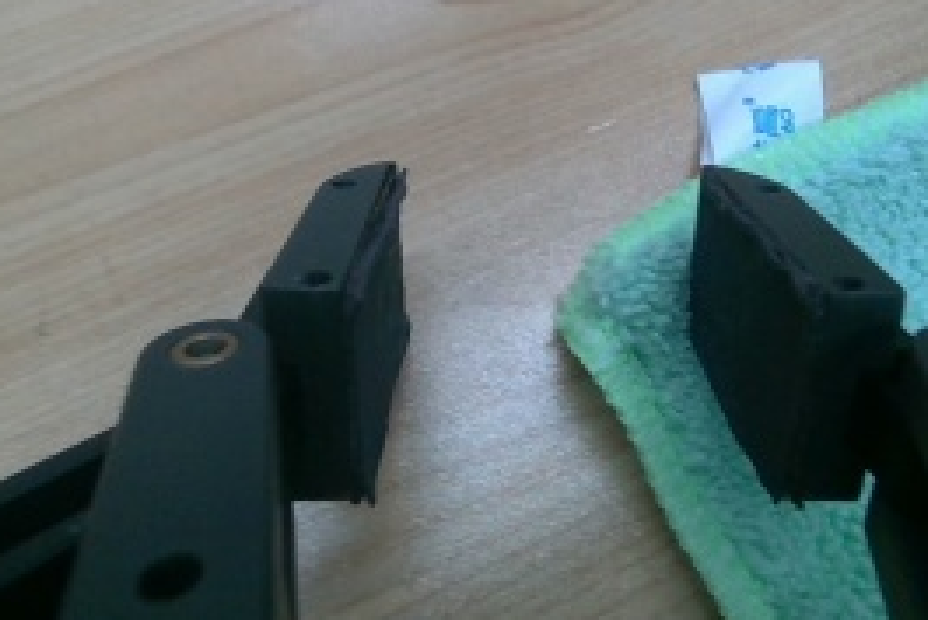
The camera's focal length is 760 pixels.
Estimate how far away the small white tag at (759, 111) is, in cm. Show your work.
Real size ≈ 2.1 cm
Edge pixels: (701, 117), (819, 105)
Apparent size = √((819 − 701)² + (117 − 105)²) = 119 px
Depth = focal length × real size ÷ apparent size = 760 × 2.1 ÷ 119 = 13.4 cm
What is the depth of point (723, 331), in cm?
9.0
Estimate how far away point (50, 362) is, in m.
0.108
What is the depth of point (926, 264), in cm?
10.4
